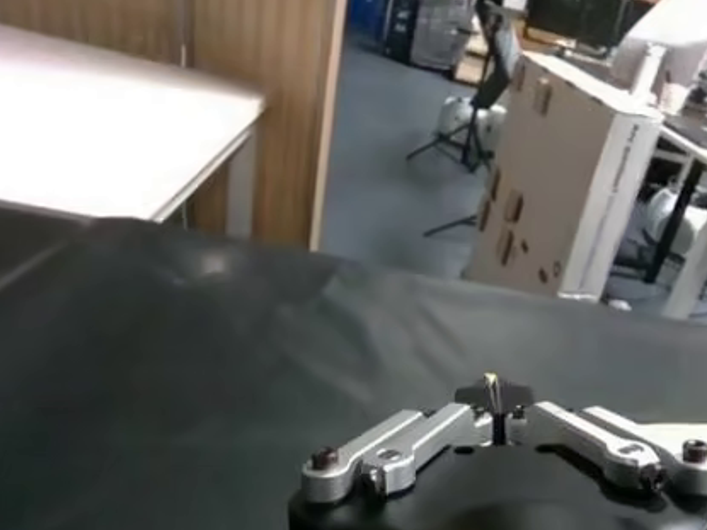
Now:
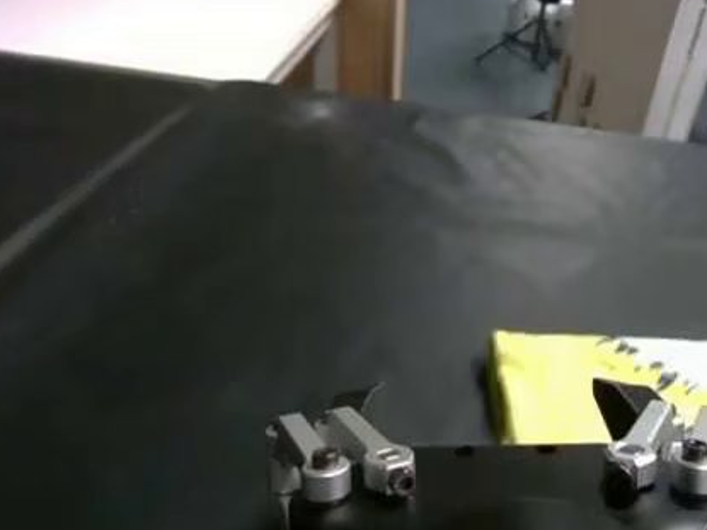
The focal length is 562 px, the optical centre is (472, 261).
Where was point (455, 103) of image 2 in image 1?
[384, 199]
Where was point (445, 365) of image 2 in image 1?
out of view
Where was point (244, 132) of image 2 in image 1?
[120, 290]
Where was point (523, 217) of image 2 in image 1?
[435, 401]
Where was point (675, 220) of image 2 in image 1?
[596, 397]
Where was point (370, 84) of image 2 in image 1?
[290, 197]
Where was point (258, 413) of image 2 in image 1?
out of view
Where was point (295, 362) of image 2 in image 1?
out of view
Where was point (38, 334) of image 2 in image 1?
out of view
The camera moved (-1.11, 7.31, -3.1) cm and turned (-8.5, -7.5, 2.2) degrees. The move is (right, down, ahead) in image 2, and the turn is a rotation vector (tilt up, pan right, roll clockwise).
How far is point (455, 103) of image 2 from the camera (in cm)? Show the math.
Same point in image 1: (384, 199)
Lens distortion: small
Corrected for the turn = (384, 199) rotated by (8.5, 7.5, -2.2) degrees = (453, 116)
Parallax in y = 116 - 103 = 13 px
Pixels from centre = 116 - 261 = -145 px
Depth = (focal length × move down - pixels from centre × move ahead) / parallax = (562 × 7.31 - (-145) × (-3.1)) / 13 = (4108.22 - 449.5) / 13 = 3658.72 / 13 = 281.4 cm
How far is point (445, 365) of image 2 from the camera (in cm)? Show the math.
Same point in image 1: out of view, so can't triangulate
Estimated depth ≈ 29.8 cm
